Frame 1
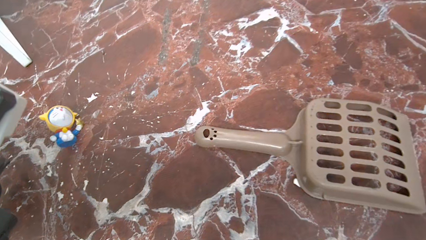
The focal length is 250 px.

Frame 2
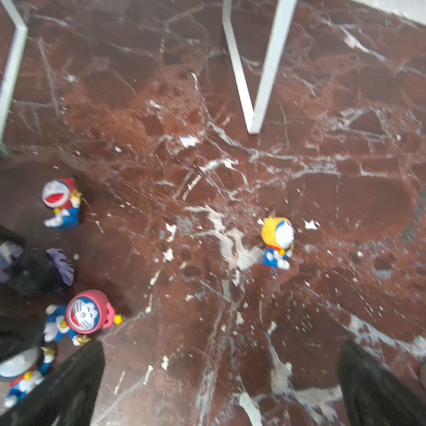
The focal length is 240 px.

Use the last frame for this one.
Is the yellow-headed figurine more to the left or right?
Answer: Right
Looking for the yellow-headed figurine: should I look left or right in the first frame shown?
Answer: Left
